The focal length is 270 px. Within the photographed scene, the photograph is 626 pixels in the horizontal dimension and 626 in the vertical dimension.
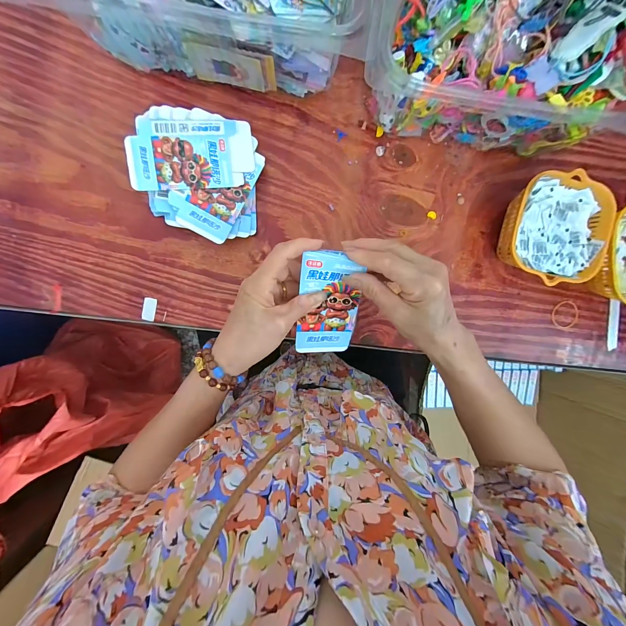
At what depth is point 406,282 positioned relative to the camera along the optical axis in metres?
0.24

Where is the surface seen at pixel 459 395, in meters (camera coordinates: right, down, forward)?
(0.160, 0.090, 0.299)

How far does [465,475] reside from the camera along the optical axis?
20.4 cm

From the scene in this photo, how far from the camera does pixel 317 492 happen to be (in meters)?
0.21

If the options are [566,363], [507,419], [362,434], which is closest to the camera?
[362,434]

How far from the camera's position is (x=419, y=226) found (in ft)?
1.35

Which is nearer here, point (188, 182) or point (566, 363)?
point (188, 182)

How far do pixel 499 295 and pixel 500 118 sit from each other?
0.797 feet

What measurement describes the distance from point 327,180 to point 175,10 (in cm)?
22.9

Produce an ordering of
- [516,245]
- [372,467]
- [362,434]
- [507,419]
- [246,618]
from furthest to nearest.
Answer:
[516,245] > [507,419] > [362,434] > [372,467] > [246,618]

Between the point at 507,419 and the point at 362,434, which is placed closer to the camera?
the point at 362,434

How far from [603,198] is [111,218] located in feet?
2.21

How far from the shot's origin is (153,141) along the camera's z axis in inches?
13.25

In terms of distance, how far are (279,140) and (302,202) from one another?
0.09m

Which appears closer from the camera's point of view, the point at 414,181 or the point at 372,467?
the point at 372,467

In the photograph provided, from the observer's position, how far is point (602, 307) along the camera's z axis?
1.478 feet

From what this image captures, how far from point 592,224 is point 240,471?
1.816 feet

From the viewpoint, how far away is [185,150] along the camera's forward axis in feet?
1.12

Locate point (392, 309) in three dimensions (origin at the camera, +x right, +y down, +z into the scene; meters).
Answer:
(0.075, -0.004, 0.259)

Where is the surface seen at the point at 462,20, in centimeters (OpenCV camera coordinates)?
(15.5, -30.4, 28.4)

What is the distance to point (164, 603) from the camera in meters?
0.15

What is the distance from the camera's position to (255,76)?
349 millimetres

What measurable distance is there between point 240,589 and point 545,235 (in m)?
0.50
